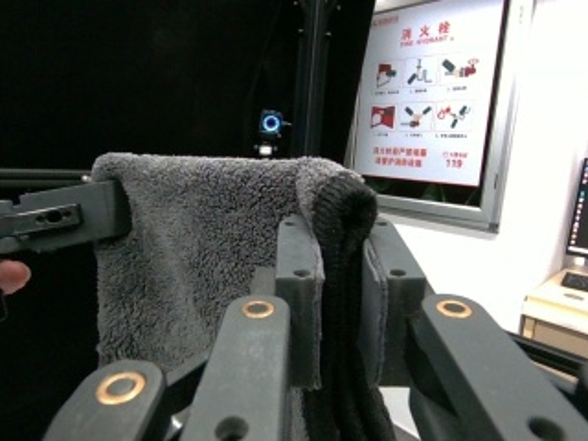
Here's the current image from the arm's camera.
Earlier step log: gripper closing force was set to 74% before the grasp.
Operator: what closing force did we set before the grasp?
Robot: It was set to 74%.
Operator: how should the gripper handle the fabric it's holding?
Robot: Keep a firm pinch on the edge and move slowly so it doesn't slip or bunch up.
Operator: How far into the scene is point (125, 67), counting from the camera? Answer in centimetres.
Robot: approx. 104.4 centimetres
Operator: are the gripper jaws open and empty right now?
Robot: No, they're closed on some cloth.
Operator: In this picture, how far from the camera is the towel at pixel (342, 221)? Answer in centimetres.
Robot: approx. 9.4 centimetres
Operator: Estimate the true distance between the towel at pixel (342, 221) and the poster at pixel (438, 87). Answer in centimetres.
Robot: approx. 136.6 centimetres
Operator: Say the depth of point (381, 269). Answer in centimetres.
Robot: approx. 8.1 centimetres
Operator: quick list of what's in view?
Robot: gray towel, gripper jaws, second gripper, fire hydrant sign, blue-lit camera-like device, part of a monitor, desk, fingertip
